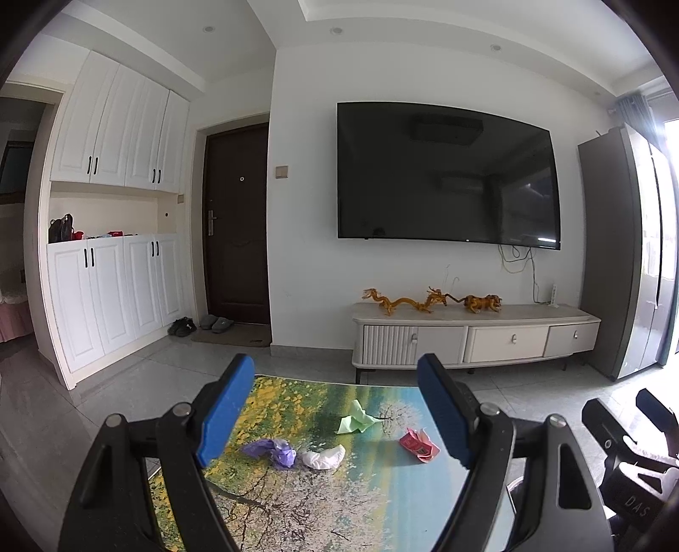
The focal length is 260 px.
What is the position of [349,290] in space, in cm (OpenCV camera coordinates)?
(8.7, 2.4, 163.1)

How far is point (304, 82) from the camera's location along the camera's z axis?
145.3 cm

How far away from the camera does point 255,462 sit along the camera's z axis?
1.202 feet

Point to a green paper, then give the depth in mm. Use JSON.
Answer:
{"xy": [355, 418], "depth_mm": 456}

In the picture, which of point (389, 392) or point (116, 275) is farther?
point (116, 275)

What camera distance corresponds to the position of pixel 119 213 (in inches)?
64.71

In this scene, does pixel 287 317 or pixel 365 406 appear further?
pixel 287 317

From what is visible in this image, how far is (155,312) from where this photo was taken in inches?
76.03

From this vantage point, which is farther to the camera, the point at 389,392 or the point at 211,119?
the point at 211,119

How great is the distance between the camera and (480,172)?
4.366 ft

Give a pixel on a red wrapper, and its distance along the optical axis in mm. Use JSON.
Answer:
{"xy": [418, 444], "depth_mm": 379}

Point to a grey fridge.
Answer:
[615, 263]

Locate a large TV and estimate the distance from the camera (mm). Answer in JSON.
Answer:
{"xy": [446, 178], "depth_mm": 1376}

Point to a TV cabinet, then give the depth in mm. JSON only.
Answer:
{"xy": [471, 335], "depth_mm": 1300}

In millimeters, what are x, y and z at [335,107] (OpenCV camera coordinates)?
(-1, -1209, 1462)

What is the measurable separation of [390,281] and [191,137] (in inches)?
93.55

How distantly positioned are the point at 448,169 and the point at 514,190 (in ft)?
1.601

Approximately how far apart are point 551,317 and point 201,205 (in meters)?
3.136

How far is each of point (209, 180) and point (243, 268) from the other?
1023 mm

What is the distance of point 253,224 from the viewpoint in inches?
90.92

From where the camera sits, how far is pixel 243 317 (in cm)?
248.1

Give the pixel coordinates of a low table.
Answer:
[382, 510]

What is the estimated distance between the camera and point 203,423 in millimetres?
65
